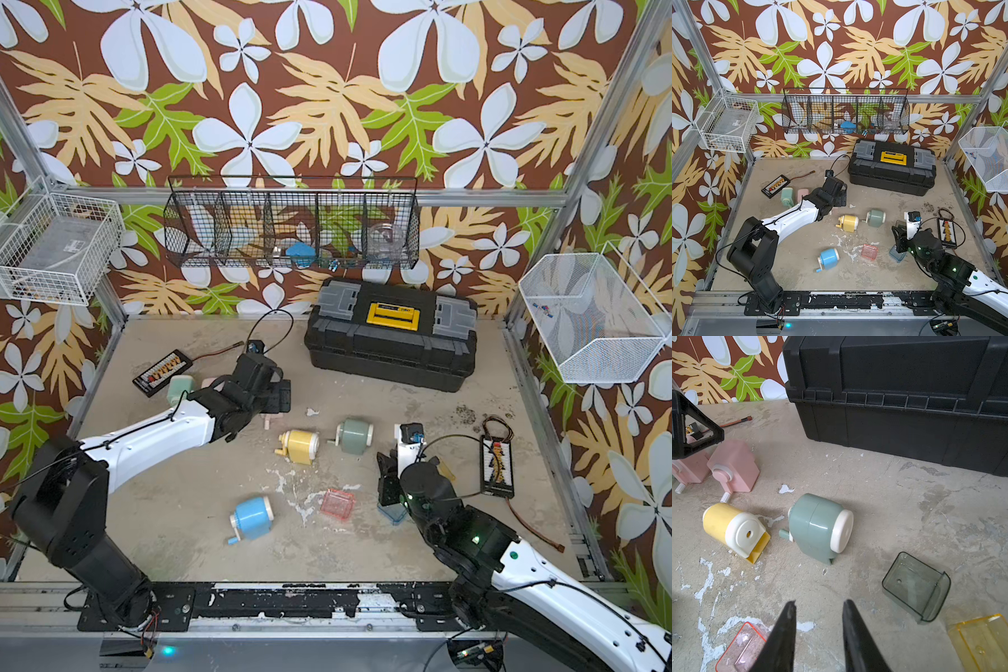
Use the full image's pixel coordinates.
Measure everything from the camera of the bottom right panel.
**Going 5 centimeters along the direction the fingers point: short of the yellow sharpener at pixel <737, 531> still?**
yep

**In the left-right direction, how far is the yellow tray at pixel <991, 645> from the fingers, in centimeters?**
17.4 centimeters right

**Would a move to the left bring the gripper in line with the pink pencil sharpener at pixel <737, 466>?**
yep

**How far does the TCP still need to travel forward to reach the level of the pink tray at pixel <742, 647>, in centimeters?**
approximately 7.0 centimeters

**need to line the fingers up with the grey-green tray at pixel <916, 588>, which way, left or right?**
right

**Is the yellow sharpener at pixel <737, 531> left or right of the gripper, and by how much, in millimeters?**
100 millimeters left

